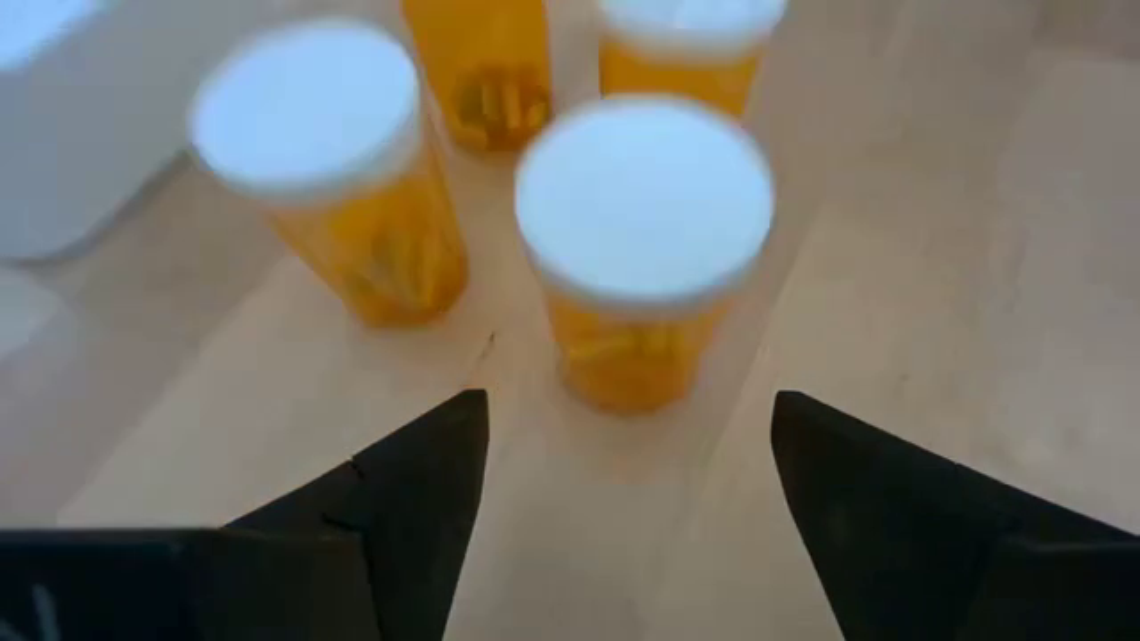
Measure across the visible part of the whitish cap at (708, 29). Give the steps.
True size: about 3.8 cm
Endpoints: (608, 29), (773, 29)
Apparent size = 773 - 608 = 165 px
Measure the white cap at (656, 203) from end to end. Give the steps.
True size: about 4.6 cm
Endpoints: (515, 203), (772, 203)
Apparent size = 772 - 515 = 257 px
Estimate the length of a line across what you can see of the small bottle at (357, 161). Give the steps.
True size: about 4.1 cm
Endpoints: (284, 235), (420, 99)
Apparent size = sqrt((420 - 284)^2 + (235 - 99)^2) = 192 px
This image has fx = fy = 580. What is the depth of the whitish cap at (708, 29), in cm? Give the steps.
Depth = focal length * true size / apparent size = 580 * 3.8 / 165 = 13.4 cm
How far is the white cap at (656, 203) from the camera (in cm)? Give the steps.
Depth = focal length * true size / apparent size = 580 * 4.6 / 257 = 10.4 cm
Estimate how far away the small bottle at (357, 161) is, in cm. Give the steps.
Depth = focal length * true size / apparent size = 580 * 4.1 / 192 = 12.4 cm
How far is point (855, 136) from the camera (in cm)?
19.9
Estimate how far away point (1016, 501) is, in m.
0.064
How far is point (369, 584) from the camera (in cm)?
6.6
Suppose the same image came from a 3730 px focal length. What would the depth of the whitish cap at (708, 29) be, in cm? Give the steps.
Depth = focal length * true size / apparent size = 3730 * 3.8 / 165 = 85.9 cm
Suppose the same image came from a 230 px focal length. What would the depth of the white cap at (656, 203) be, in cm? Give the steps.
Depth = focal length * true size / apparent size = 230 * 4.6 / 257 = 4.1 cm
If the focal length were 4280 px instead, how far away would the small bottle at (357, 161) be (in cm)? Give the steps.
Depth = focal length * true size / apparent size = 4280 * 4.1 / 192 = 91.4 cm
